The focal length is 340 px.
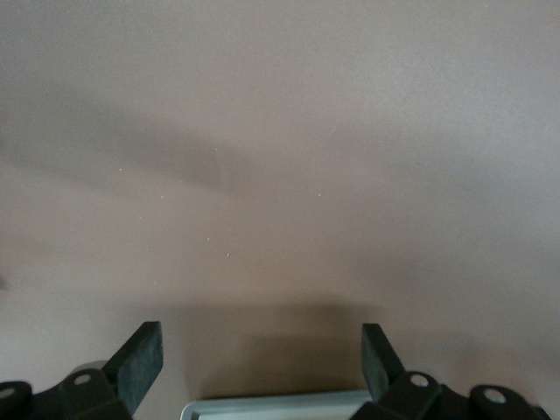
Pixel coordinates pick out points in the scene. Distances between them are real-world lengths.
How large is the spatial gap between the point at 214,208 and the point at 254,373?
22.6 centimetres

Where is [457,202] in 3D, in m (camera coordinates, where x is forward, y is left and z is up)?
(0.328, -0.170, 0.011)

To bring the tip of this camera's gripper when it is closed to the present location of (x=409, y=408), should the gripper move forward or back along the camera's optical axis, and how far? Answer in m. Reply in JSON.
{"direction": "back", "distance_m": 0.074}

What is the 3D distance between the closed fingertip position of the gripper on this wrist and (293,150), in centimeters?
18.1

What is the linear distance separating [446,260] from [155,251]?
0.302 meters

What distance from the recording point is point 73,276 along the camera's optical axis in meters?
0.346

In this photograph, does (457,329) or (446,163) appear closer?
(446,163)

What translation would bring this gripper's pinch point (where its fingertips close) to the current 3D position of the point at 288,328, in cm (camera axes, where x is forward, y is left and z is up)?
(22.4, -1.7, -6.9)

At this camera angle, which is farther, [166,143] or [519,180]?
[519,180]

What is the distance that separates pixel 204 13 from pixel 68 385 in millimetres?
253

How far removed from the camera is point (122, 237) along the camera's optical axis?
1.081 ft

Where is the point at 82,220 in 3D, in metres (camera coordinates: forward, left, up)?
(0.321, 0.190, -0.007)

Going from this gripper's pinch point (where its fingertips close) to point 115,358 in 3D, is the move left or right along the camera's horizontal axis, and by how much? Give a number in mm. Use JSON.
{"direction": "left", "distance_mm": 48}

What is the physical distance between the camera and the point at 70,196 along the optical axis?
0.309 meters

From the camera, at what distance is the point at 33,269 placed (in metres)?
0.341

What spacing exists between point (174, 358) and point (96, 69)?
1.038 ft

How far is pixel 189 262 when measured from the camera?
0.345 meters

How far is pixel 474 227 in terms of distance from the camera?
34.2 cm

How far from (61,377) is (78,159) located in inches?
11.15

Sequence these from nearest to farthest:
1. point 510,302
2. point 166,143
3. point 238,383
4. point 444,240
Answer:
point 166,143
point 444,240
point 510,302
point 238,383

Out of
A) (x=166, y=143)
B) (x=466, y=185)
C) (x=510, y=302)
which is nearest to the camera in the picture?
(x=166, y=143)

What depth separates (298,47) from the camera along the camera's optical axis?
0.869 ft

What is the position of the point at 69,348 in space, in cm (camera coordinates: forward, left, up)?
(38.7, 24.6, -15.6)

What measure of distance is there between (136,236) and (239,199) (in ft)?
0.356

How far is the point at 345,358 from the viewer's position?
0.413 m

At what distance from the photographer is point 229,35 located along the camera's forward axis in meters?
0.259

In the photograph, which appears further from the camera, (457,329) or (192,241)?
(457,329)
